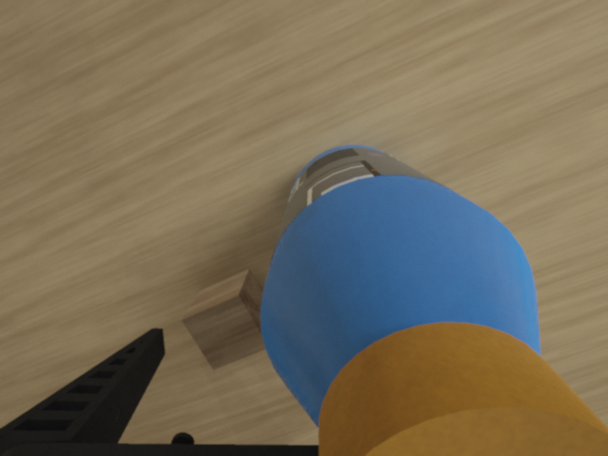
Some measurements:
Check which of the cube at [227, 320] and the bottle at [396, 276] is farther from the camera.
the cube
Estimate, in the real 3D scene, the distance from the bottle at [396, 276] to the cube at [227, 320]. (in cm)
around 10.5 cm
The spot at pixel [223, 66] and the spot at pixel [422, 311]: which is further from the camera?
the spot at pixel [223, 66]
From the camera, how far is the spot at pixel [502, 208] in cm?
around 15.4 cm
